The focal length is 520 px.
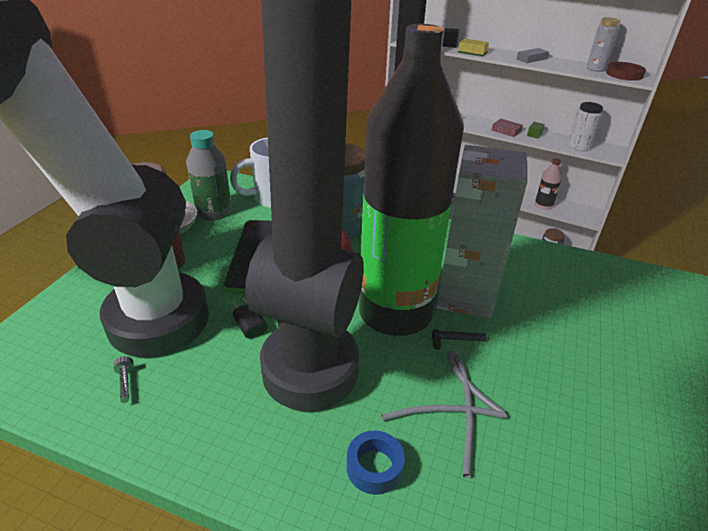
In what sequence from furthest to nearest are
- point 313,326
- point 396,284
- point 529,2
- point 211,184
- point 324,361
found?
point 529,2
point 211,184
point 396,284
point 324,361
point 313,326

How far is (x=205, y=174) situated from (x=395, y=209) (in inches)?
13.24

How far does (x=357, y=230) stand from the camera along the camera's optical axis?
2.349 ft

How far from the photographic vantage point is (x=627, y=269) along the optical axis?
26.98 inches

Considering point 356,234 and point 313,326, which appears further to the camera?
point 356,234

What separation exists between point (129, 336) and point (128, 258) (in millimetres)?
96

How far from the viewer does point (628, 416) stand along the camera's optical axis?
1.650 ft

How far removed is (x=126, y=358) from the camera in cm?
52.0

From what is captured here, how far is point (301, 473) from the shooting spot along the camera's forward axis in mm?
447

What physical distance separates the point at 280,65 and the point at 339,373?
282 millimetres

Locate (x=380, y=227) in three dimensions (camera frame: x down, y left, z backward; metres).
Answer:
(-0.036, -0.026, -0.500)

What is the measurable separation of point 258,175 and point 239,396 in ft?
1.176

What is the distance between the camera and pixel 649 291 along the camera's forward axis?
0.651 meters

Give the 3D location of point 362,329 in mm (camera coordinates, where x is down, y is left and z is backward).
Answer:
(72, -9, -586)

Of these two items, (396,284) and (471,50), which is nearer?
(396,284)

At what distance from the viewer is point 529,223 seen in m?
2.155

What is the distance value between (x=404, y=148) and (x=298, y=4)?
0.535 feet

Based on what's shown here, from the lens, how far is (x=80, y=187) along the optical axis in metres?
0.442

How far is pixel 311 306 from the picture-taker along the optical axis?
0.422 metres

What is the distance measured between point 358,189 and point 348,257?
0.262 m

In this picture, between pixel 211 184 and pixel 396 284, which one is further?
pixel 211 184

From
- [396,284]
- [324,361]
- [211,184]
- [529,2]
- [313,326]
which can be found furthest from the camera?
[529,2]

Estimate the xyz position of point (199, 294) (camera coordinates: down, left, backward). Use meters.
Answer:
(0.032, 0.171, -0.573)
